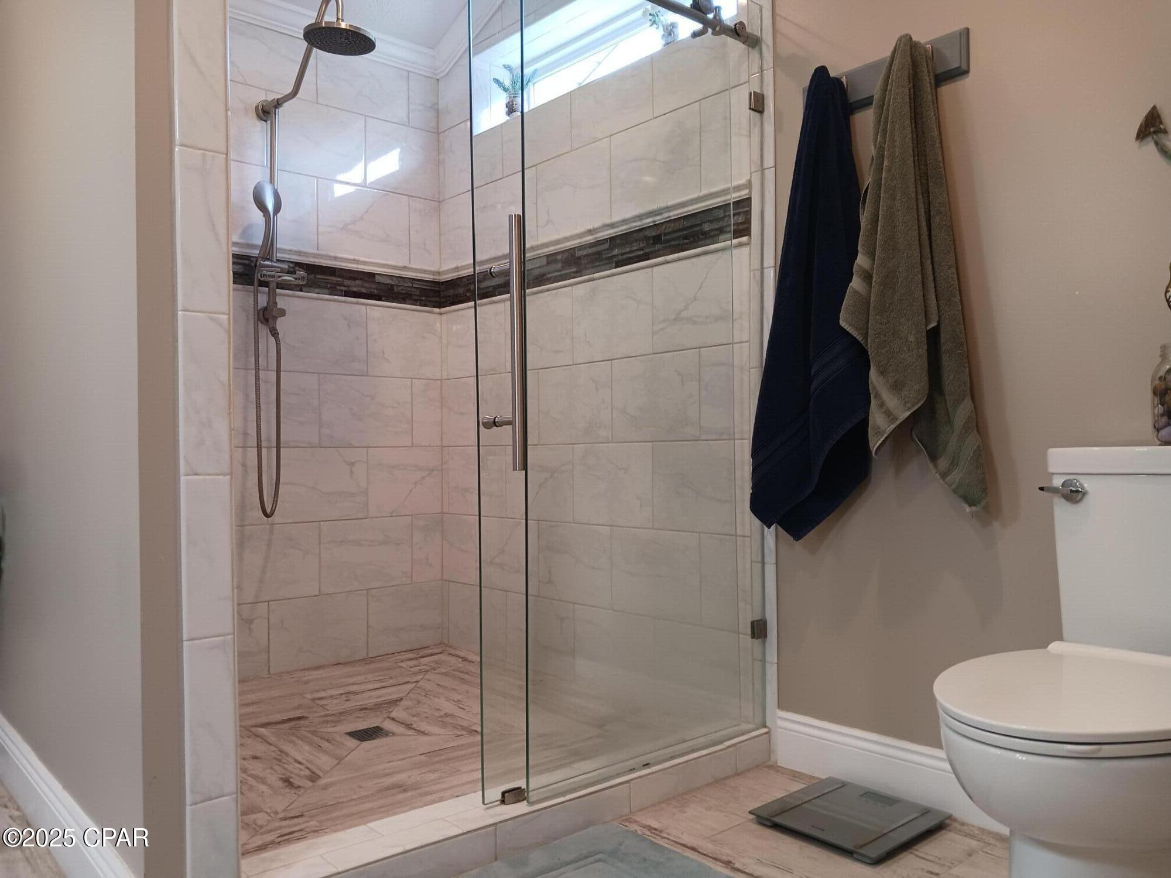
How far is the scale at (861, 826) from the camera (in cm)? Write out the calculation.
Edge pixels: (751, 811), (948, 818)
True size ≈ 41.9 cm
Size in pixels = √((948 − 751)² + (818 − 811)²) = 197 px
Focal length ≈ 910 px
Depth = focal length × true size / size in pixels = 910 × 41.9 / 197 = 193.5 cm
